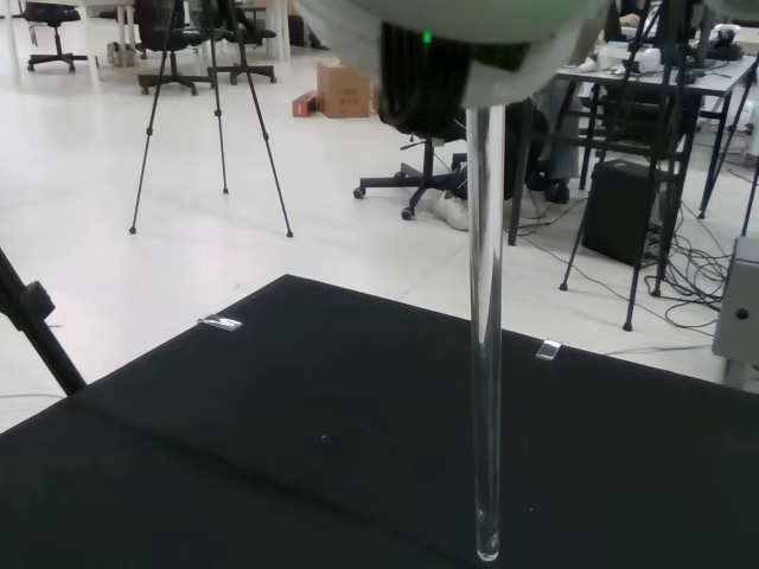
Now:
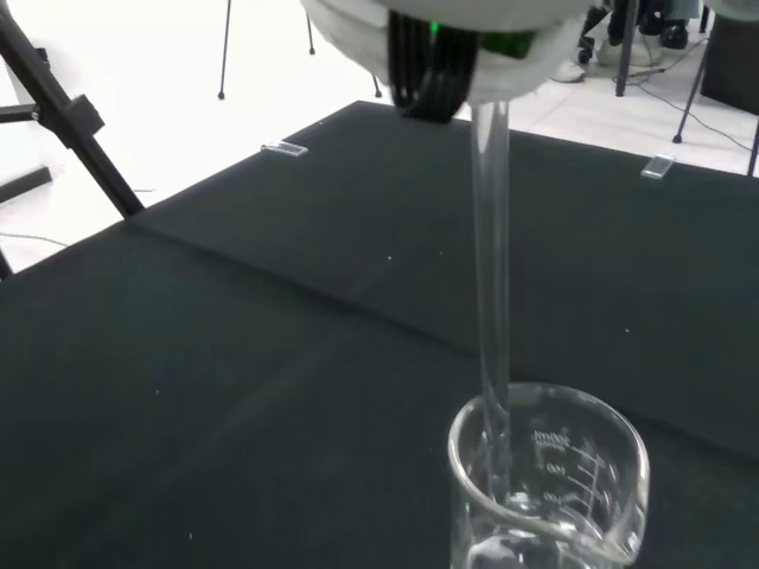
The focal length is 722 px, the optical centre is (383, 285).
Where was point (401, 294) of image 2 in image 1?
[335, 476]
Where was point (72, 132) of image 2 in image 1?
[25, 317]
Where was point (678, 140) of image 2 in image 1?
[564, 288]
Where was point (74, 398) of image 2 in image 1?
out of view
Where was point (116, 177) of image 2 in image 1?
[62, 356]
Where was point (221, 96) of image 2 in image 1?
[132, 230]
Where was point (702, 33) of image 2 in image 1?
[582, 190]
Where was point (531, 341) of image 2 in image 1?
[451, 523]
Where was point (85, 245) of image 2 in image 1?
[31, 426]
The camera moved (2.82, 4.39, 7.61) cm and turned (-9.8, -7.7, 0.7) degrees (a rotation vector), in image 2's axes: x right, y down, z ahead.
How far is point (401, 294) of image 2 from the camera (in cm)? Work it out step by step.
Match in image 1: (335, 476)
Lens distortion: small
With the camera's turn undone = (335, 476) rotated by (9.8, 7.7, -0.7) degrees = (434, 348)
Disparity in y = 348 - 294 = 54 px
Pixels from centre = 348 - 285 = 63 px
Depth = (focal length * move down - pixels from centre * move ahead) / disparity = (722 * 4.39 - 63 * 7.61) / 54 = (3169.58 - 479.43) / 54 = 2690.15 / 54 = 49.8 cm
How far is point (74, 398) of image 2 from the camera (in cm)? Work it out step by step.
Match in image 1: out of view, so can't triangulate
Estimated depth ≈ 42.9 cm
